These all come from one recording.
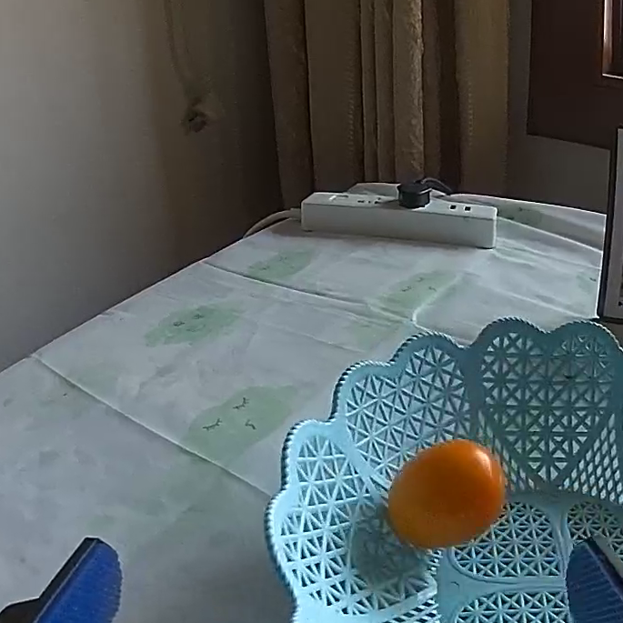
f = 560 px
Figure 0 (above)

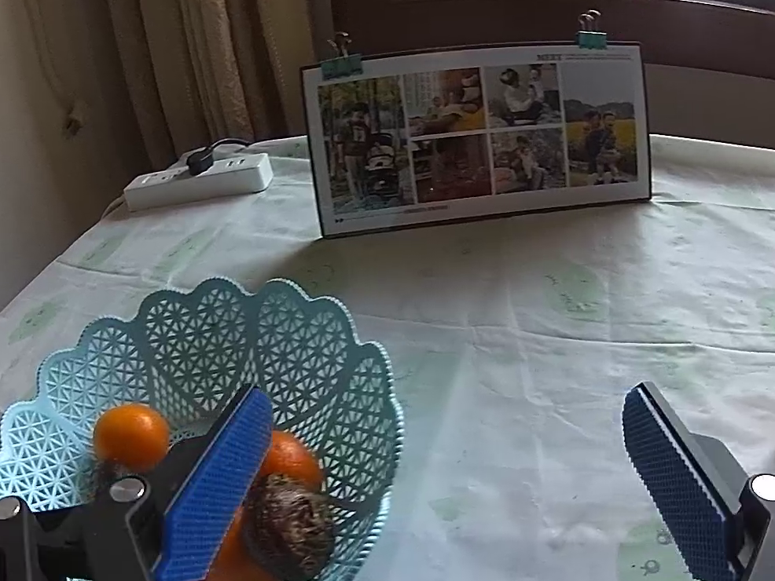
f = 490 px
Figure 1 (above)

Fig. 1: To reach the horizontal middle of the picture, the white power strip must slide right.
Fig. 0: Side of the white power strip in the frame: right.
